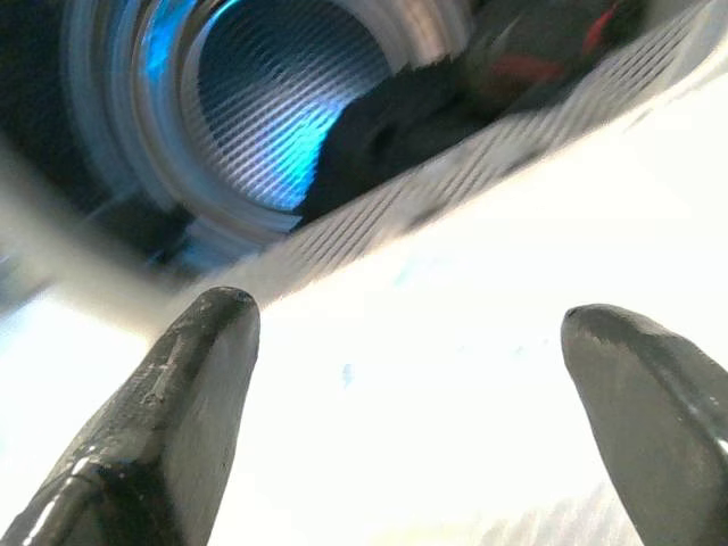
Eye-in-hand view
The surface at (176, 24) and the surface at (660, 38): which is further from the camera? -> surface at (176, 24)
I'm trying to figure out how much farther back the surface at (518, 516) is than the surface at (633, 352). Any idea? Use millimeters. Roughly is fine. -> 89
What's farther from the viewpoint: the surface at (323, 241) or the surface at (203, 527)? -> surface at (323, 241)
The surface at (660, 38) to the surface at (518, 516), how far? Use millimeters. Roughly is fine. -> 240
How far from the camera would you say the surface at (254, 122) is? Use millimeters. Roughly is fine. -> 668
